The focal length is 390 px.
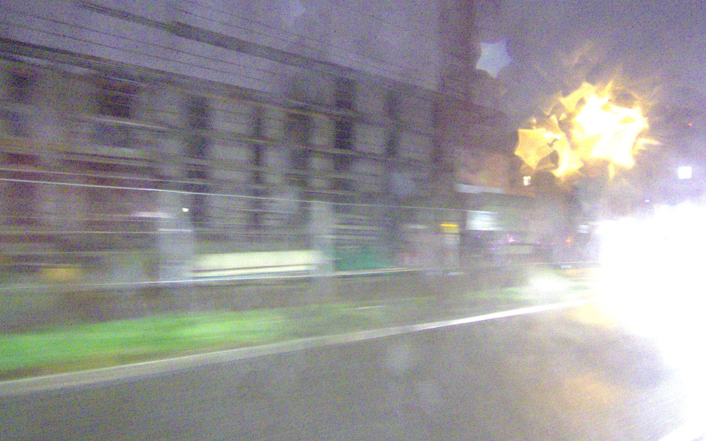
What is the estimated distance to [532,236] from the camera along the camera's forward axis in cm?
1746

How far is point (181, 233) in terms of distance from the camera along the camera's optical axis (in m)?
16.7

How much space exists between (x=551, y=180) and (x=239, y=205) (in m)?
20.3

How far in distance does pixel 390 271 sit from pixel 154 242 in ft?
35.9

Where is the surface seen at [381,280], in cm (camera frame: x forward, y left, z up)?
(983, -72, -148)

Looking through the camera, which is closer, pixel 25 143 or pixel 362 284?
pixel 362 284

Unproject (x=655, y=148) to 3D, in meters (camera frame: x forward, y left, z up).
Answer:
(51.20, -40.20, 9.19)

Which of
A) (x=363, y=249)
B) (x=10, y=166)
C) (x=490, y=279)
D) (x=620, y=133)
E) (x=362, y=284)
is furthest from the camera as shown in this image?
(x=620, y=133)

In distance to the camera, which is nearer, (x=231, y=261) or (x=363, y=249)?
(x=231, y=261)

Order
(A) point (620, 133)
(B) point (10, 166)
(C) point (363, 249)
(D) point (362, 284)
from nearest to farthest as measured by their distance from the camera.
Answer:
(D) point (362, 284) < (C) point (363, 249) < (B) point (10, 166) < (A) point (620, 133)

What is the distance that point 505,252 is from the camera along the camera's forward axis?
1836cm

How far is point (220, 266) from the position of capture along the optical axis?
9.67m

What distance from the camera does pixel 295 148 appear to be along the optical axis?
22933 millimetres

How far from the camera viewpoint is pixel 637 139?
50.3 metres

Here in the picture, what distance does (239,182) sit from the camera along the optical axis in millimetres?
17917

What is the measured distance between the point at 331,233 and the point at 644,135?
53.2 meters

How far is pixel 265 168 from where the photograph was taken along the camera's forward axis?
1869cm

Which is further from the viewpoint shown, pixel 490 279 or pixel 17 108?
pixel 17 108

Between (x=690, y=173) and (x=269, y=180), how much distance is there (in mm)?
56440

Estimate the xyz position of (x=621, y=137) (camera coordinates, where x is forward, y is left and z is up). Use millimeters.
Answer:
(49612, -34555, 10235)

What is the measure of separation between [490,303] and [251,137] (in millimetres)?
13454

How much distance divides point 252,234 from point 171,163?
15.2ft

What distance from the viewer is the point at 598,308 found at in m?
7.68
